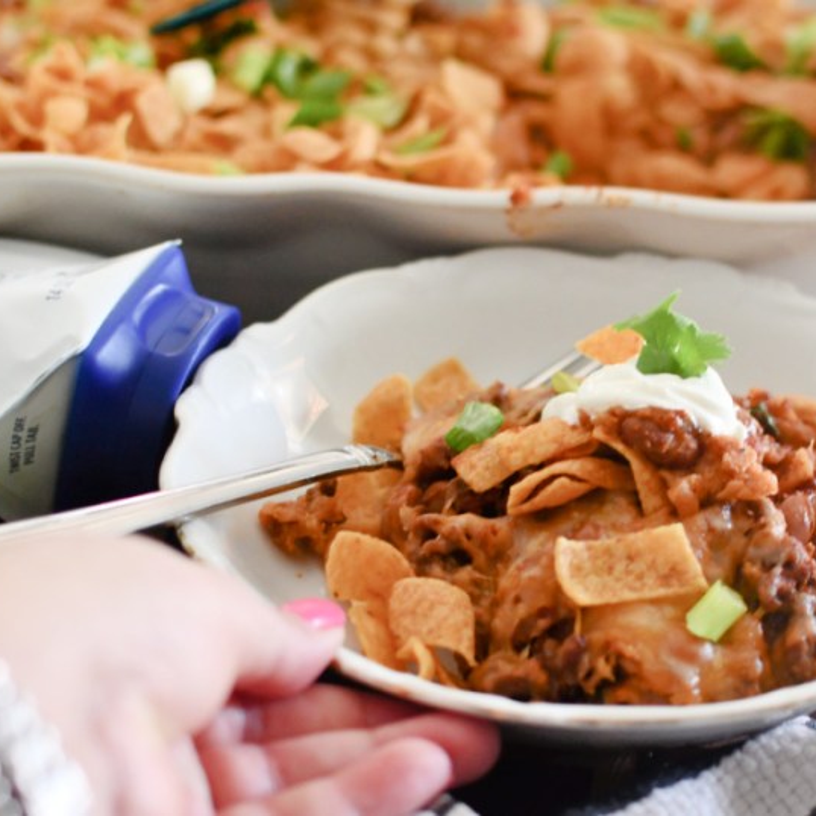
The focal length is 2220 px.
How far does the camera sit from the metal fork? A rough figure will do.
44 centimeters.

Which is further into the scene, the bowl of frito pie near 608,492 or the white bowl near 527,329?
The white bowl.

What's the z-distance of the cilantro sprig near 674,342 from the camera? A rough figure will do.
45 centimeters.

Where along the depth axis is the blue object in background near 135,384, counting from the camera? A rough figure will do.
47 centimeters.

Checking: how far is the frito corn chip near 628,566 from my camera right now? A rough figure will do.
42 centimeters.

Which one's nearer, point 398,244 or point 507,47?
Point 398,244.

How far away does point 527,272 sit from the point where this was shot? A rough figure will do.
54 centimeters.

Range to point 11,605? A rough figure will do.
36 centimeters.

